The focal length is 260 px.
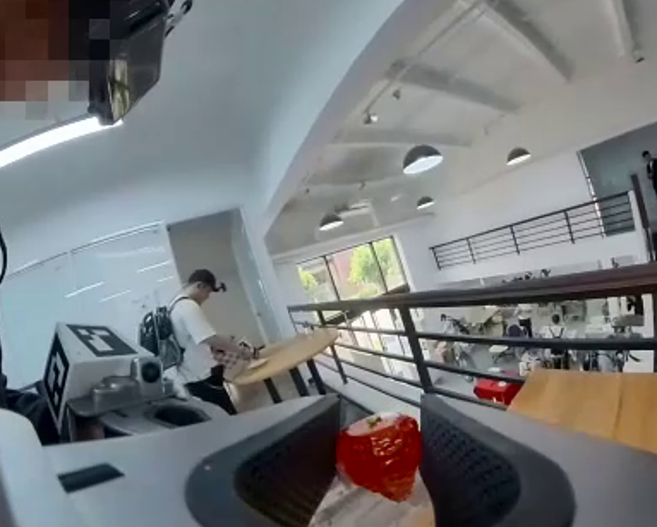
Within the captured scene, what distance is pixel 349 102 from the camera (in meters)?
1.248

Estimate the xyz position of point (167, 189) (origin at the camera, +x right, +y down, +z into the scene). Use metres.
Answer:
(-1.710, -0.779, 2.612)

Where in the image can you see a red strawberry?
[378, 455]

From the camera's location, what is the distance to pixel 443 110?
375.0 cm

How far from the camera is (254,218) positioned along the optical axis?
9.569ft

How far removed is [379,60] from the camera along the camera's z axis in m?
0.973

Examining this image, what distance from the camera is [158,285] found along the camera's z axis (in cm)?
246.5

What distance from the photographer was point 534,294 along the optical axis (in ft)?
2.179

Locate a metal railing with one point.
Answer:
[638, 308]

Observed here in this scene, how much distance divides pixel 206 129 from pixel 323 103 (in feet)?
7.104

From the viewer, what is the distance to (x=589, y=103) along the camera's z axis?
286.5 cm

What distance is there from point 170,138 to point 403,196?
5454 mm

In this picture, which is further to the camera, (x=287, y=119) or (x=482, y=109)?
(x=482, y=109)

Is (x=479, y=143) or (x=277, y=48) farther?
(x=479, y=143)

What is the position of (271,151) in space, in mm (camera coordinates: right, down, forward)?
(-487, -924, 2137)

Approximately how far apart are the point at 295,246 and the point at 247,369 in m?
4.232

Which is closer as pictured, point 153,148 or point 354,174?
point 153,148

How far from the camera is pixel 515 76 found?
301.8 centimetres

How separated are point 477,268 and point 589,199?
320.1 centimetres
